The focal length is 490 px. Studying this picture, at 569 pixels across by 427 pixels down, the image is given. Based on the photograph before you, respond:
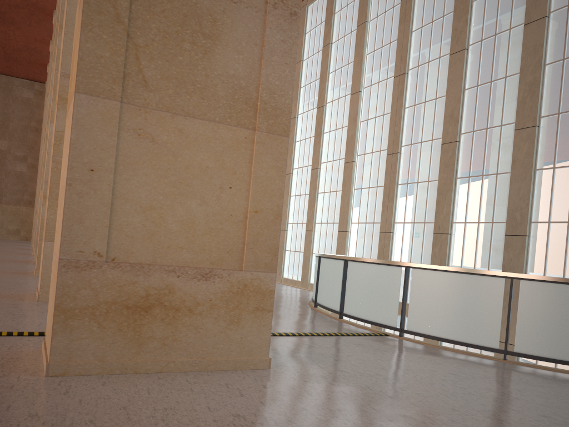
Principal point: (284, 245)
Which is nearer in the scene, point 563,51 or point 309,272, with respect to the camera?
point 563,51

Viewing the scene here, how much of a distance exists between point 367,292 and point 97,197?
26.3 feet

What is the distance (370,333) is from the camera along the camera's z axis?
1148 cm

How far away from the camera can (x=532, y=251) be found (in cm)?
1553

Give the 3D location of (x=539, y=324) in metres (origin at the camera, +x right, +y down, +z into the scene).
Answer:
(4.95, 1.53, 9.56)

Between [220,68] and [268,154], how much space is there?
1.39 meters

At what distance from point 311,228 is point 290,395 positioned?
21.5 metres

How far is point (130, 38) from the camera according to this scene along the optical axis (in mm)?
6381

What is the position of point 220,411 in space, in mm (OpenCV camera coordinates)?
(-703, 1810, 5384)

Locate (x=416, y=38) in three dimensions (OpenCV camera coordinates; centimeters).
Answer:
(571, -898, 2127)

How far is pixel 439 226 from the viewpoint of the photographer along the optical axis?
1892cm

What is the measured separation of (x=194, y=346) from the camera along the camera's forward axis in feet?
22.7

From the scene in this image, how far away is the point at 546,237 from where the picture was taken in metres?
15.2

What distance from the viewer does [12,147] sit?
52736 mm

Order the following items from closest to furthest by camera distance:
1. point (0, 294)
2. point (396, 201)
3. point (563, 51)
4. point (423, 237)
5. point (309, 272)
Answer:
point (0, 294) → point (563, 51) → point (423, 237) → point (396, 201) → point (309, 272)

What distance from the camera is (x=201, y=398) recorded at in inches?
227

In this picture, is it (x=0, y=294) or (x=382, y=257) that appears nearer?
(x=0, y=294)

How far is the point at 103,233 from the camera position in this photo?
248 inches

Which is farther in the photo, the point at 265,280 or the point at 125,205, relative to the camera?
the point at 265,280

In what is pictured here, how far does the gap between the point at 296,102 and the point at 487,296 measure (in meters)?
22.8

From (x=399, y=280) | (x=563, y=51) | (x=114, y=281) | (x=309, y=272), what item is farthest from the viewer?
(x=309, y=272)

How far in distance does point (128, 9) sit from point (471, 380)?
740cm

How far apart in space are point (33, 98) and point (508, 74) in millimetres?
51634
